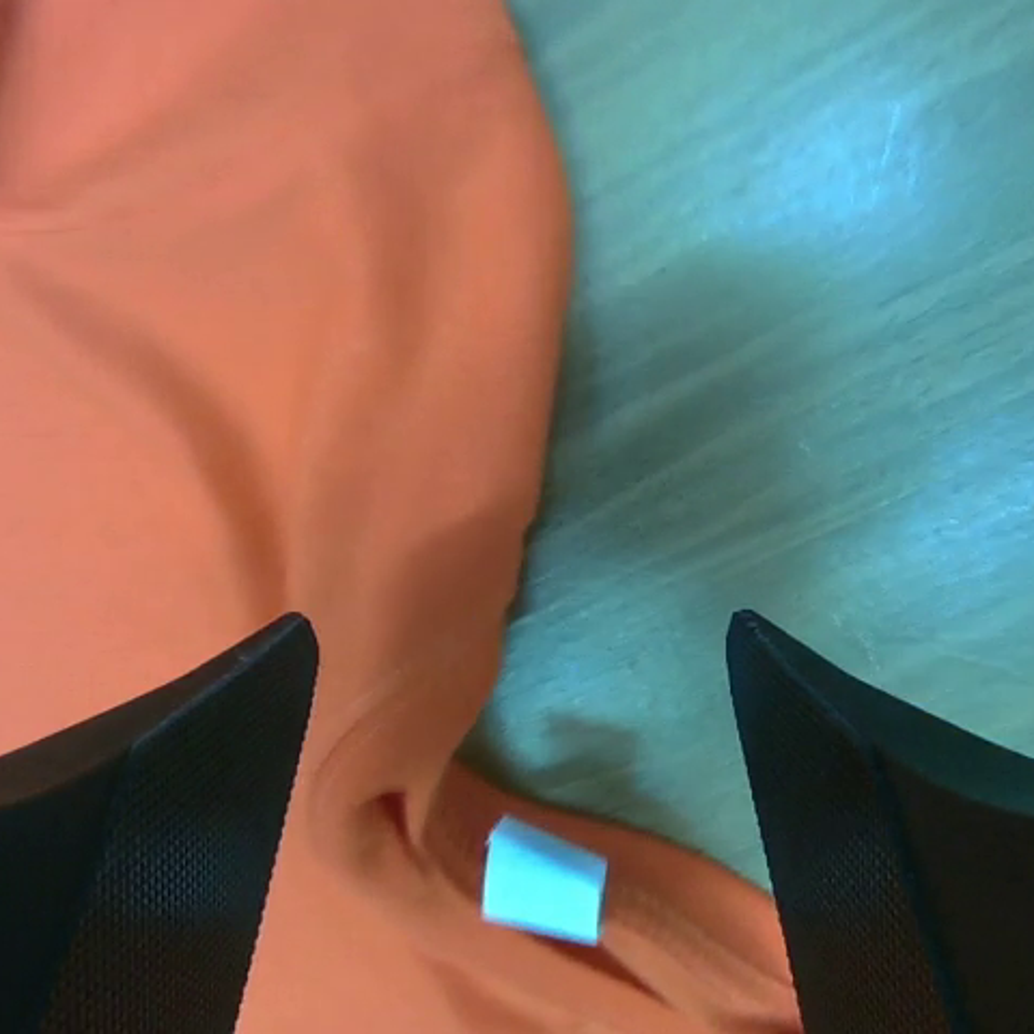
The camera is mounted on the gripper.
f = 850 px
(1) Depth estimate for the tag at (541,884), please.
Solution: It's about 7 in away.
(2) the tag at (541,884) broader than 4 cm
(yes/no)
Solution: no
